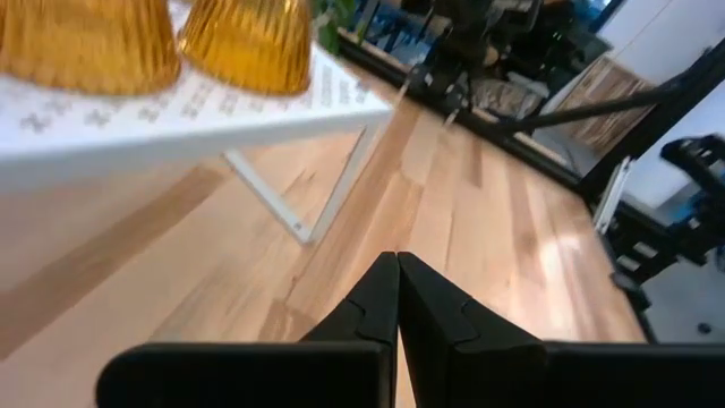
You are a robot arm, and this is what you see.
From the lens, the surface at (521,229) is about 521 millimeters away.
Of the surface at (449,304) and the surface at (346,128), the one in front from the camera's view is the surface at (449,304).
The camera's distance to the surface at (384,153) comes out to 504 millimeters.
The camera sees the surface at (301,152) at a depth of 414 millimeters.
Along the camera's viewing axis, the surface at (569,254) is 529 millimeters out.
